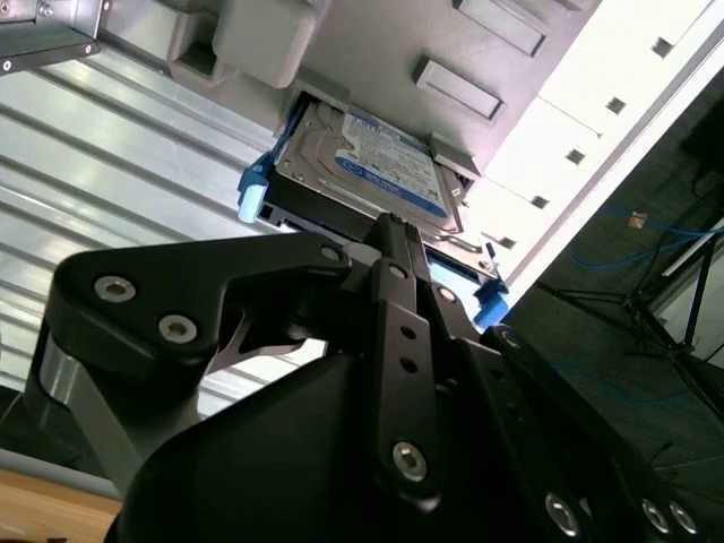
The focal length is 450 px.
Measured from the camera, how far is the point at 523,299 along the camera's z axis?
4.403 feet

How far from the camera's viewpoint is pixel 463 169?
276 millimetres

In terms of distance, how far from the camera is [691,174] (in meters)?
1.13

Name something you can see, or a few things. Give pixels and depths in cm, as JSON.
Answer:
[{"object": "disk", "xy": [373, 169], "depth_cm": 21.1}]

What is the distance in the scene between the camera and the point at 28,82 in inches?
11.68

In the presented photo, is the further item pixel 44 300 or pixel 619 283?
pixel 619 283

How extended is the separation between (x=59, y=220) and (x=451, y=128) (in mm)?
310

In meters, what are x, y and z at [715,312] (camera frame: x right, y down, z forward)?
(0.969, 0.120, 1.209)

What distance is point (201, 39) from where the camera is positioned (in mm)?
262

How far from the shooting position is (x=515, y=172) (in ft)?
1.06

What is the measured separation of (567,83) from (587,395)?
5.052ft

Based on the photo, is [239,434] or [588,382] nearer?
[239,434]

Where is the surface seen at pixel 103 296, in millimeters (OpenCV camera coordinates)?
(-41, 4, 71)

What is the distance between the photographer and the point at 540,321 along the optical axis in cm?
138.7

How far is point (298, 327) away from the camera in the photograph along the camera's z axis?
113mm

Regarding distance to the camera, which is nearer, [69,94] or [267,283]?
[267,283]

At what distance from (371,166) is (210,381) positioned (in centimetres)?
32.0
